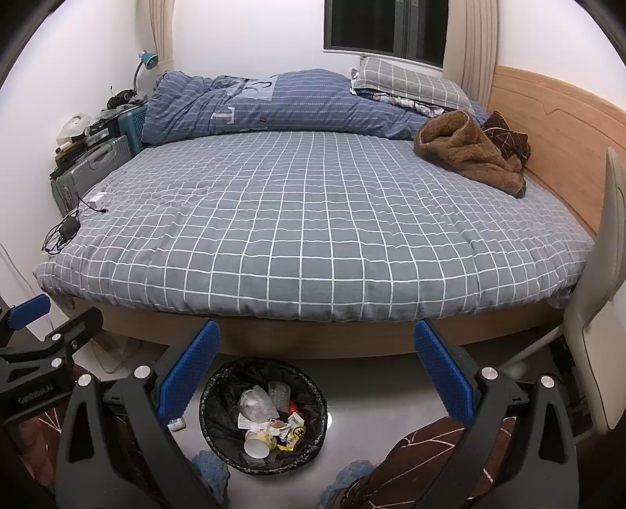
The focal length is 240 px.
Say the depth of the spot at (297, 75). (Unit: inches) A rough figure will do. 38 in.
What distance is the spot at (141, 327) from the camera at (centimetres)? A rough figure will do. 47 cm.
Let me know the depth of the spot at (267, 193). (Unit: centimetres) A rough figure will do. 55 cm.
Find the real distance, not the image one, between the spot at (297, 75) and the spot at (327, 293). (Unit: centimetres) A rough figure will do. 114 cm.
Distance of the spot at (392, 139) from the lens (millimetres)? 1020 mm.
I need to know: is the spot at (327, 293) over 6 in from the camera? Yes.
